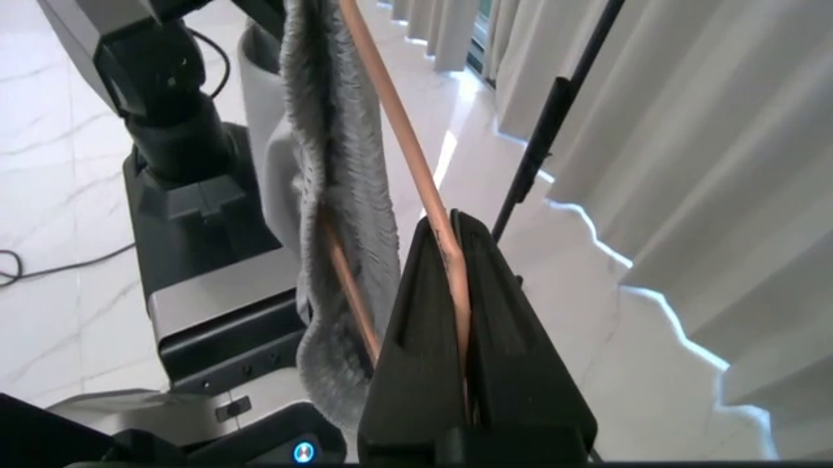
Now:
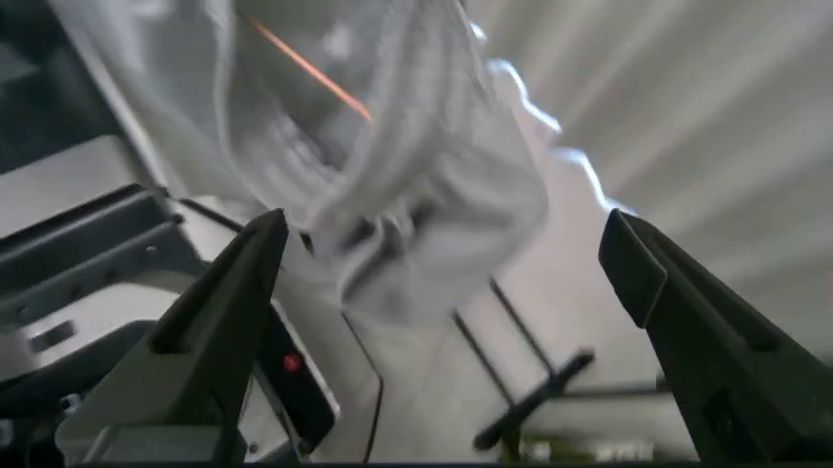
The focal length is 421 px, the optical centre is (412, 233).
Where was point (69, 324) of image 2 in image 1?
[246, 399]
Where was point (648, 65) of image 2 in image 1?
[721, 210]
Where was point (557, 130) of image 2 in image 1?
[630, 268]
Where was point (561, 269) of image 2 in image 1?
[647, 414]
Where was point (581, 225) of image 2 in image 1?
[664, 366]
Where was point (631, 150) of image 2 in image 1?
[712, 289]
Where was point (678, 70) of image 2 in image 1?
[753, 215]
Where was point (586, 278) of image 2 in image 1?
[676, 427]
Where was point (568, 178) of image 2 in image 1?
[645, 316]
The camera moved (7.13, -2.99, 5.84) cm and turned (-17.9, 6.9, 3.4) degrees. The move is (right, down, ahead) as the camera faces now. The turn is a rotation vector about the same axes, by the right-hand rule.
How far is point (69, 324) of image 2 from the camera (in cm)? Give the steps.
Match in image 1: (246, 399)
Lens distortion: small
Corrected for the turn = (246, 399) rotated by (17.9, -6.9, -3.4) degrees = (205, 275)
Disparity in x = 205 - 69 = 136 px
Pixels from centre = 205 - 412 = -207 px
Depth = (focal length * move right - pixels from centre * move ahead) / disparity = (421 * 7.13 - (-207) * 5.84) / 136 = (3001.73 - (-1208.88)) / 136 = 4210.61 / 136 = 31.0 cm
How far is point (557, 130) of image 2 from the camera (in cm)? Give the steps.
Match in image 1: (630, 268)
Lens distortion: small
Corrected for the turn = (630, 268) rotated by (17.9, -6.9, -3.4) degrees = (572, 125)
Disparity in x = 572 - 557 = 15 px
Pixels from centre = 572 - 412 = 160 px
Depth = (focal length * move right - pixels from centre * move ahead) / disparity = (421 * 7.13 - 160 * 5.84) / 15 = (3001.73 - 934.4) / 15 = 2067.33 / 15 = 137.8 cm
